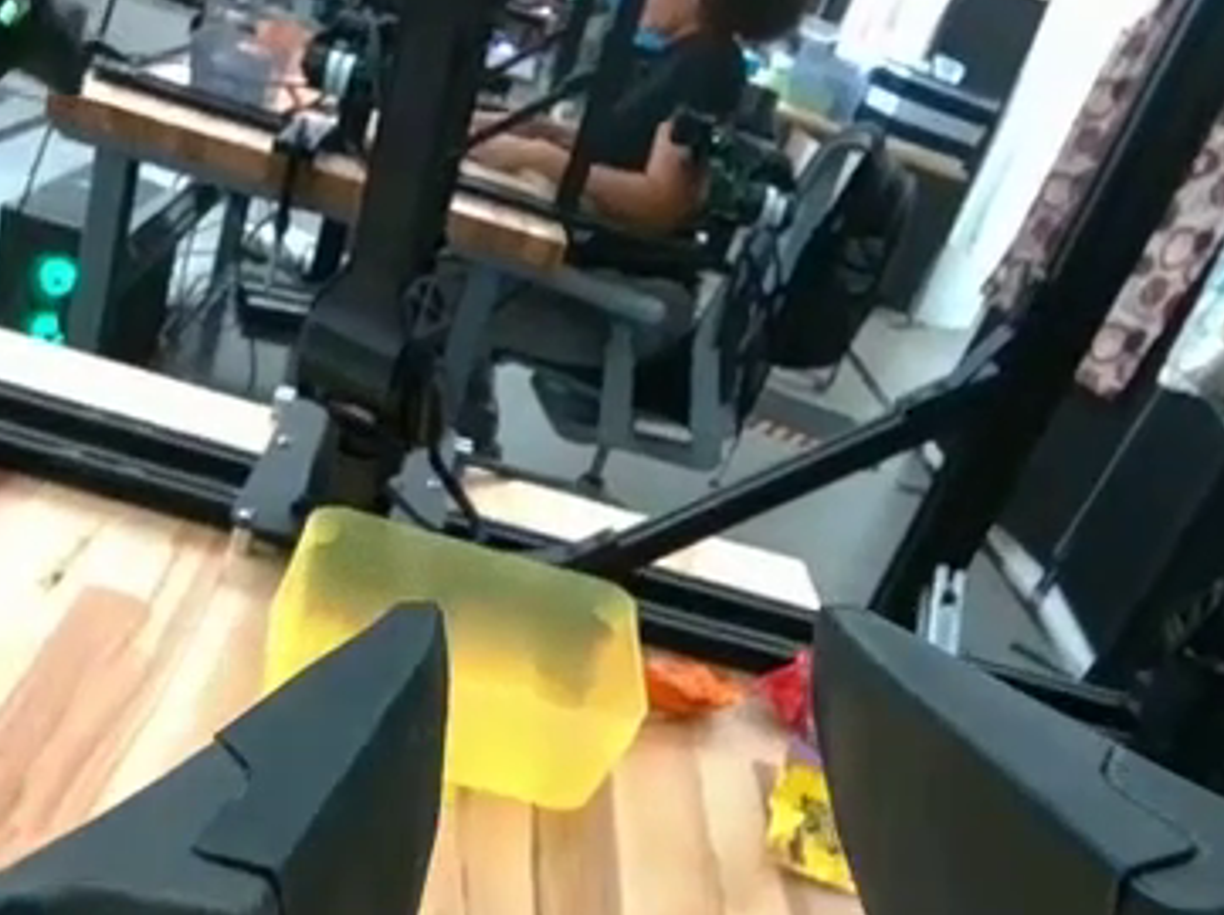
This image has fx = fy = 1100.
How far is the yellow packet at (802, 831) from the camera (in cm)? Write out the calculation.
Real span ≈ 6.2 cm
Edge pixels: (785, 768), (815, 879)
Span in the image = √((815 − 785)² + (879 − 768)²) = 115 px
Distance from the camera = focal length × real span / span in the image = 1100 × 6.2 / 115 = 59.3 cm
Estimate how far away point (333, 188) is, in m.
1.653
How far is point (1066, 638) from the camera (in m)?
2.867
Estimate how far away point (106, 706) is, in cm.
51.7
